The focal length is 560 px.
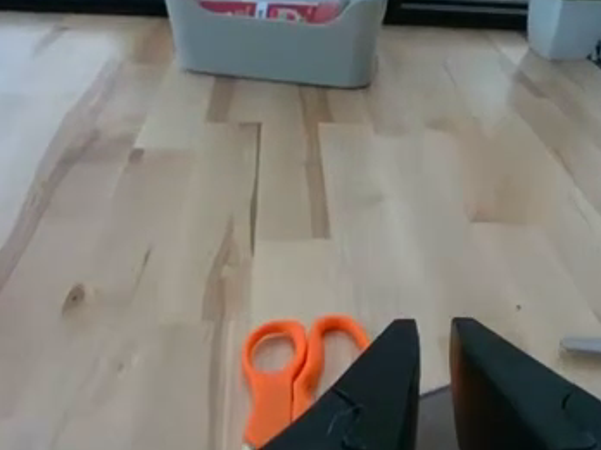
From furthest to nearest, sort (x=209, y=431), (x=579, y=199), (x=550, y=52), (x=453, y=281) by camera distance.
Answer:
(x=550, y=52)
(x=579, y=199)
(x=453, y=281)
(x=209, y=431)

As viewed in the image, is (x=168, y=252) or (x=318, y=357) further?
(x=168, y=252)

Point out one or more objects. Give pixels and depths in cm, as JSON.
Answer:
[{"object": "bin", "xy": [280, 30], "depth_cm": 49.5}]

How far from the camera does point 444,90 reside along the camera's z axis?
1.681 feet

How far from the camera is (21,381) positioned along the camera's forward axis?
0.24 m

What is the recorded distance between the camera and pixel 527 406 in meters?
0.07

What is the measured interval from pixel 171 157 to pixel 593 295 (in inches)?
11.28

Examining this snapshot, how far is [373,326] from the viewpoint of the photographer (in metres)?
0.26

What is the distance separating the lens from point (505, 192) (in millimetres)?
358

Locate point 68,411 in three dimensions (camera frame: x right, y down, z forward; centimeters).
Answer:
(-8.6, 7.1, 22.4)

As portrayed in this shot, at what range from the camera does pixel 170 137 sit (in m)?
0.43

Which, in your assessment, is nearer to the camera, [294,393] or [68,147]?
[294,393]

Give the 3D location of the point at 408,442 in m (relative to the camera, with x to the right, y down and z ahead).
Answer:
(0.014, 0.028, 0.071)

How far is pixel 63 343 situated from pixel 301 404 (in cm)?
11.1

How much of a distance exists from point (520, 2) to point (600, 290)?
0.55 metres

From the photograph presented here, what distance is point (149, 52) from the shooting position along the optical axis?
58.1 centimetres

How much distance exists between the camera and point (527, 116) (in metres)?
0.47

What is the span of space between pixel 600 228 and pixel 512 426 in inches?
11.57
